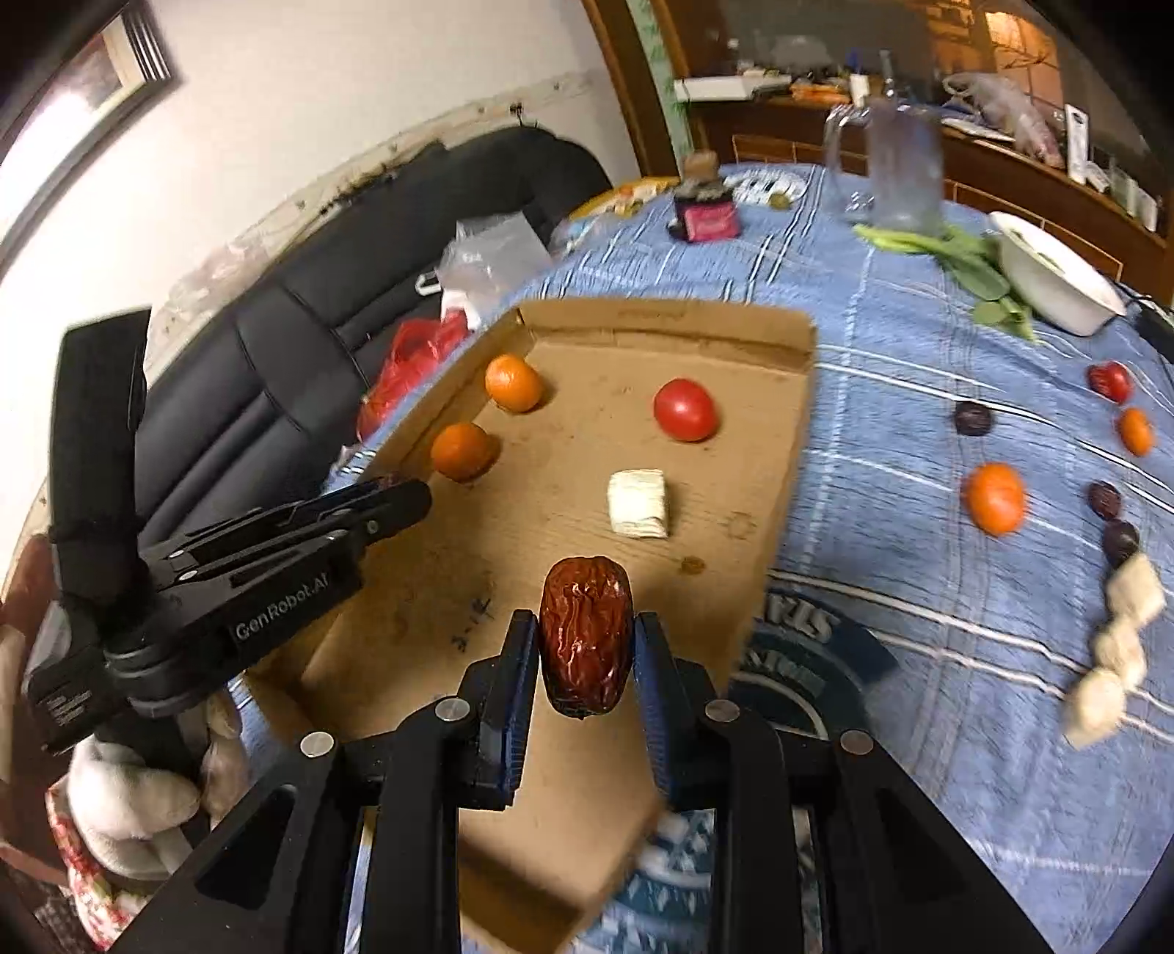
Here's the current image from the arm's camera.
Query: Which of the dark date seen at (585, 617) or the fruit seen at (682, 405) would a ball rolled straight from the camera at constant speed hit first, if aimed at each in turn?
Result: the dark date
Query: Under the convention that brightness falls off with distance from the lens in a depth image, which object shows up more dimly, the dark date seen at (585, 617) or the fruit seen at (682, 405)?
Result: the fruit
